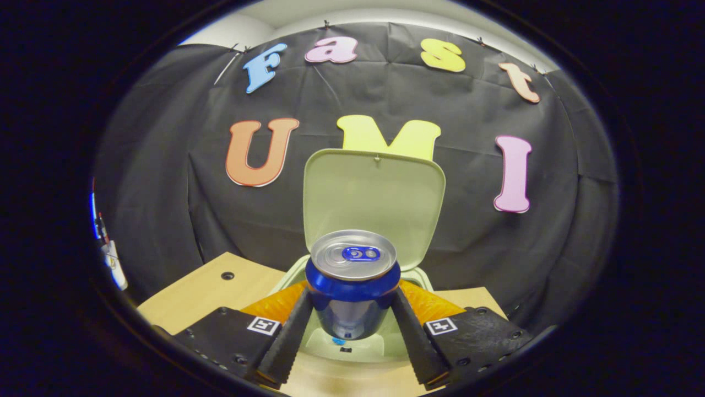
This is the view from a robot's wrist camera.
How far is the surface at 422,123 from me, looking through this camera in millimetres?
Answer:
I'd estimate 501 mm.
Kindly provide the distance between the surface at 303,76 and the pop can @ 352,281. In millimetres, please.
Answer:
Roughly 809 mm.
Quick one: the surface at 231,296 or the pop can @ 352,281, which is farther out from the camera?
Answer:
the surface at 231,296
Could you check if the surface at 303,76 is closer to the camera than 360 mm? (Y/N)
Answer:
N
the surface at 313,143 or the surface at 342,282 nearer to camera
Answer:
the surface at 342,282
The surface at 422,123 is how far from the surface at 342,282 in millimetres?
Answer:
roughly 593 mm
